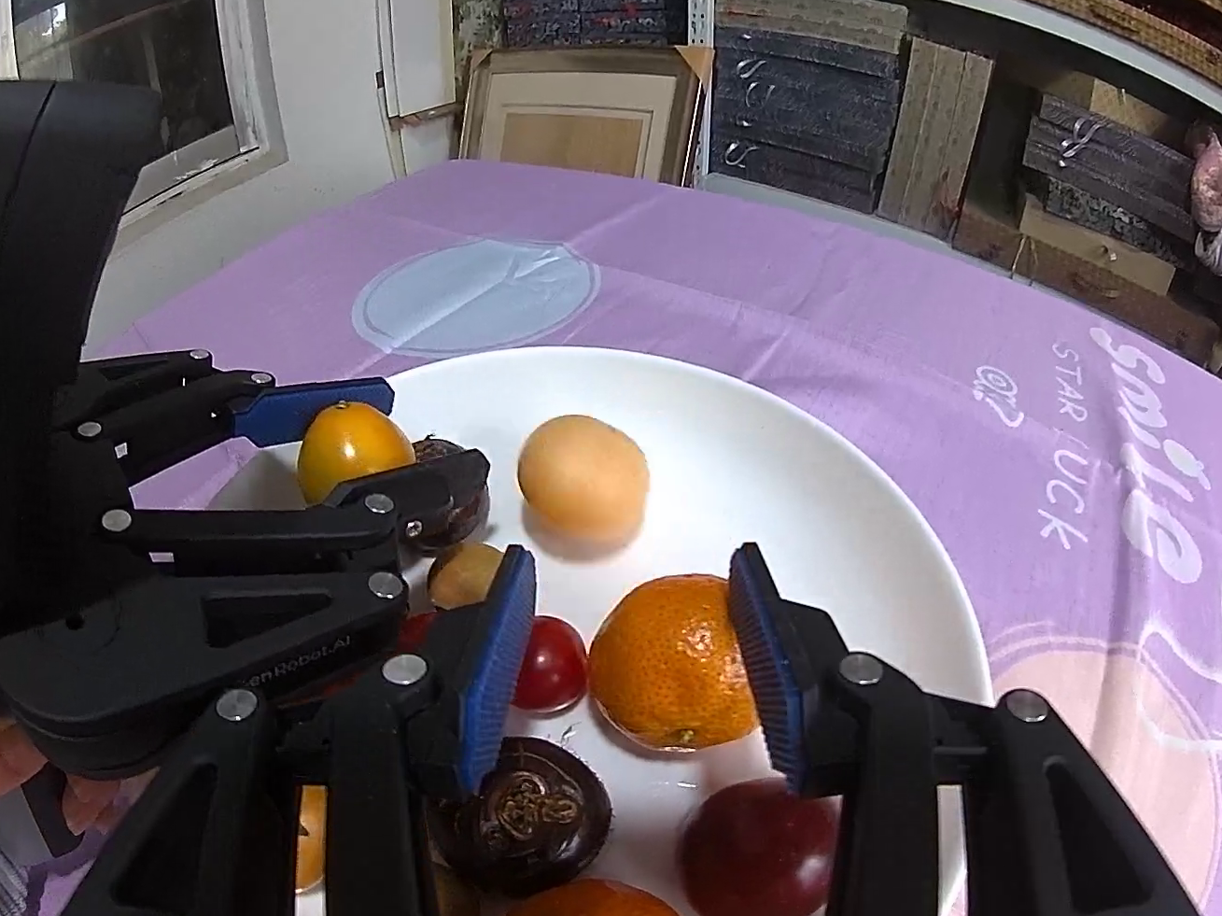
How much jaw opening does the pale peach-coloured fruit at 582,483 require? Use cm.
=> 4.3cm.
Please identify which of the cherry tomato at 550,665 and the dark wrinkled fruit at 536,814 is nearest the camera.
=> The dark wrinkled fruit.
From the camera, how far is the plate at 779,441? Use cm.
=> 20.1cm.
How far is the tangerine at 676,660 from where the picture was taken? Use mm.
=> 118mm.
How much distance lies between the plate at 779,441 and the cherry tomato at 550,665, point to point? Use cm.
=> 11.2cm.
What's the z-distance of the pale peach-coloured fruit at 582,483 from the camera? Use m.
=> 0.177m.
